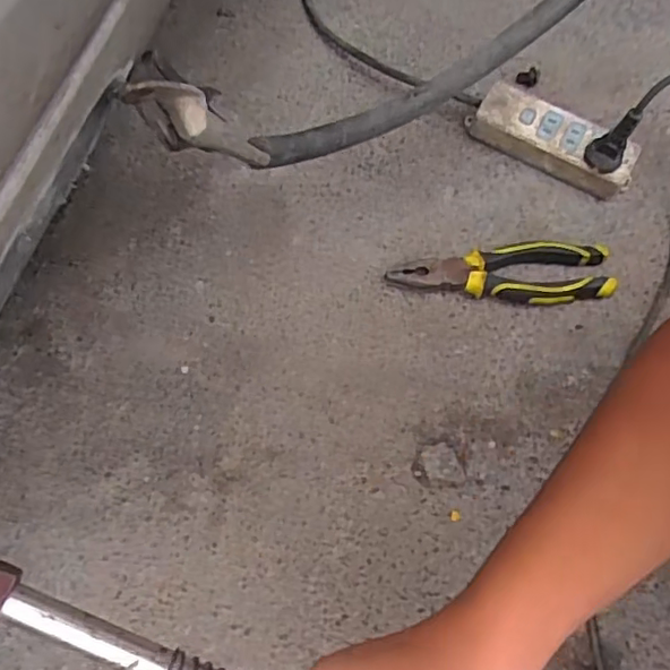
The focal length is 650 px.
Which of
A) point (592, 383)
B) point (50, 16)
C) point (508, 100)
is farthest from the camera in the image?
point (508, 100)

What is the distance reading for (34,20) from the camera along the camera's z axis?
0.776 ft

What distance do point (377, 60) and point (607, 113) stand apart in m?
0.246

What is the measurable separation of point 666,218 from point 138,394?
1.673ft

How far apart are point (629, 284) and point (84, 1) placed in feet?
1.609

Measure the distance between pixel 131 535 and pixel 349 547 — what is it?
166mm

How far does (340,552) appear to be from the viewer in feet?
1.608

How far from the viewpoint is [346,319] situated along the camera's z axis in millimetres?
571

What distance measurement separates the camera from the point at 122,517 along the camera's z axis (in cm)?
49.8

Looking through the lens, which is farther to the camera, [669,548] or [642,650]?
[642,650]

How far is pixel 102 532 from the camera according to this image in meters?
0.493

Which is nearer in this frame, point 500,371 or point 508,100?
point 500,371

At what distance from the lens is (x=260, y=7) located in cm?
73.7

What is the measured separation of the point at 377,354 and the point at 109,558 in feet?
0.873

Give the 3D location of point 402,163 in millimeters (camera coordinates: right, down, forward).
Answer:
(67, -170, 638)

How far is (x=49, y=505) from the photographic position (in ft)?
1.641

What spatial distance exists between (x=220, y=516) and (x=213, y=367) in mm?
126

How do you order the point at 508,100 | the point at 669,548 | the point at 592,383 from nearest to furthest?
the point at 669,548
the point at 592,383
the point at 508,100

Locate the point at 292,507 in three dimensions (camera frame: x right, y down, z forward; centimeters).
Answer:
(-3.3, 13.5, 50.3)

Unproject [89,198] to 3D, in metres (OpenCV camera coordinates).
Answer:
(-0.235, -0.131, 0.619)

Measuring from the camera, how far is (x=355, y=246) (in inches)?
23.60

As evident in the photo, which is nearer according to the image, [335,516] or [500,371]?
[335,516]

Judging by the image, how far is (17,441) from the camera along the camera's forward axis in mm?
520
